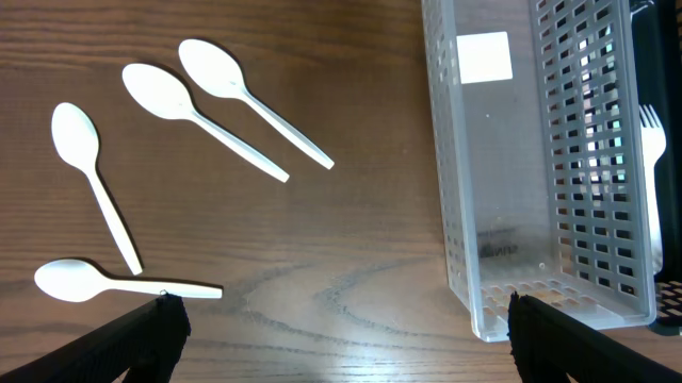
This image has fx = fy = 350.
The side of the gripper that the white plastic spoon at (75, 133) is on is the left.
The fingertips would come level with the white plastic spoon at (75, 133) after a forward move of 229 millimetres.
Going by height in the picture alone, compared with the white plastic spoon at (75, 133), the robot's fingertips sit lower.
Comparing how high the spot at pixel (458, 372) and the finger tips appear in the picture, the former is lower.
